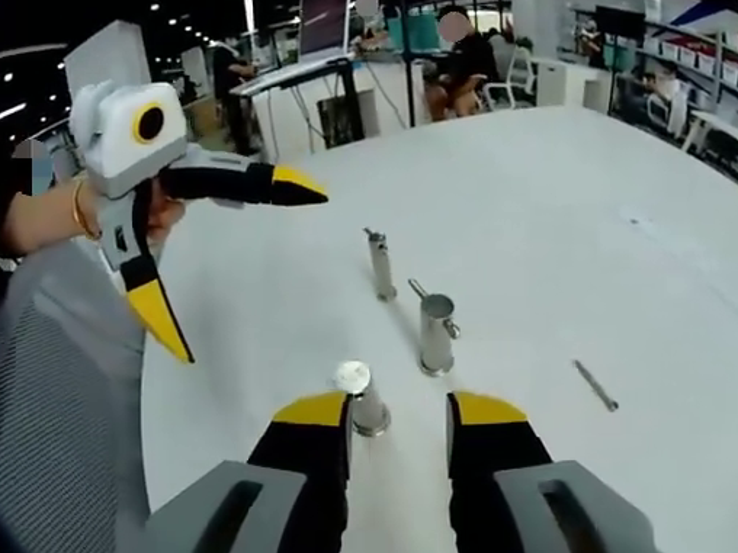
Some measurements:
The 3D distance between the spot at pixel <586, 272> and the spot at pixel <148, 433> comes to 0.420m.
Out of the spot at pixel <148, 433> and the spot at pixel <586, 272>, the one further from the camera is the spot at pixel <586, 272>.
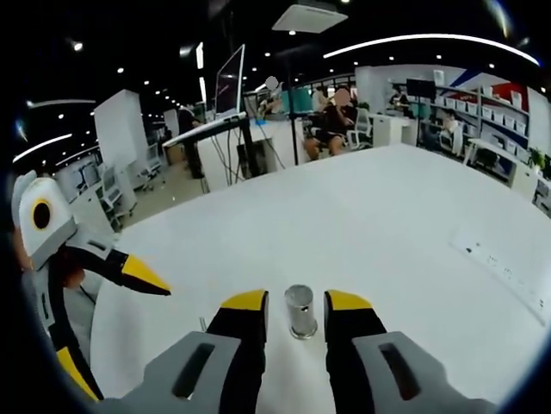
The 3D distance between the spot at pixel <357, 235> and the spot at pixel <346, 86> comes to 5.729m.
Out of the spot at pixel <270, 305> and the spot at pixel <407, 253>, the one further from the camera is the spot at pixel <407, 253>.
